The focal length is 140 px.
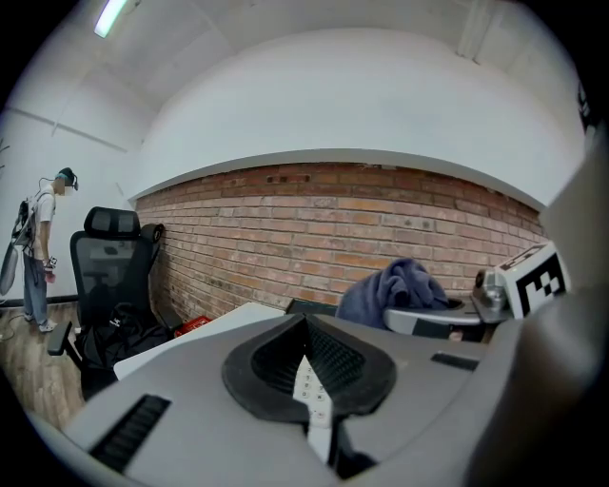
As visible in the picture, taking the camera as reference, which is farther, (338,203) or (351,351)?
(338,203)

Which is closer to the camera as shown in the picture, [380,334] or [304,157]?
[380,334]

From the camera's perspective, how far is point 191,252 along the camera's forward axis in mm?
834

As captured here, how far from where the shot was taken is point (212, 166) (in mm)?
651

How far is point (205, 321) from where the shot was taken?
0.709 meters

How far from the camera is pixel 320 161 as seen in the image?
0.574m

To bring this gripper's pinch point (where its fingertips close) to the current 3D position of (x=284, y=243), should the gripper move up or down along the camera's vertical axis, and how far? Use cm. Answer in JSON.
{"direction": "up", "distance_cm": 5.4}

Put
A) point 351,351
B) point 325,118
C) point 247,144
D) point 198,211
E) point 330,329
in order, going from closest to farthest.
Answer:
point 351,351 → point 330,329 → point 325,118 → point 247,144 → point 198,211

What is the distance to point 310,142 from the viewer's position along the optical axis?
486mm

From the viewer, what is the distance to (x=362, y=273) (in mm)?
555

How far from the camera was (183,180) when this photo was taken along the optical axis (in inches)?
32.53

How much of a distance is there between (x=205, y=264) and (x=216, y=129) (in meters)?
0.828

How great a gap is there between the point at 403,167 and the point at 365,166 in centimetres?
17.5

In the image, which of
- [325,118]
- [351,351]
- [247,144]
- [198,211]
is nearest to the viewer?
[351,351]

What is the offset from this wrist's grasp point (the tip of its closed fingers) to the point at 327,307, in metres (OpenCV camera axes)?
(0.088, 0.212, 0.448)

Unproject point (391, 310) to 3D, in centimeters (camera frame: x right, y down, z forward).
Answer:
(9.8, 7.6, 13.9)

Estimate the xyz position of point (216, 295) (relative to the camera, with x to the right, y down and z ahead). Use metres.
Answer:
(-0.525, 0.312, 0.754)

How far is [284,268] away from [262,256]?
128 millimetres

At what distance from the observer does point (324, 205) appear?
60.9cm

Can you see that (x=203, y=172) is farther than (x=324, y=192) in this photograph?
Yes

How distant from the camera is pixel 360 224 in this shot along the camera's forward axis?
56.8 centimetres

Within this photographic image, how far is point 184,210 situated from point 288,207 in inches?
34.24

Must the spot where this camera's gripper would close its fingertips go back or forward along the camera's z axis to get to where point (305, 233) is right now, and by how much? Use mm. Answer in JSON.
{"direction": "forward", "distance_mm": 517}

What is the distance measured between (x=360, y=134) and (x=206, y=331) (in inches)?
34.45

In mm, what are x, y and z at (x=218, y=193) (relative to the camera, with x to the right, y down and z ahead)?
(-530, -307, 784)

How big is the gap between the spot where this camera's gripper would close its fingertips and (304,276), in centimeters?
51.6

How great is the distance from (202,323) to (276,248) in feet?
2.169
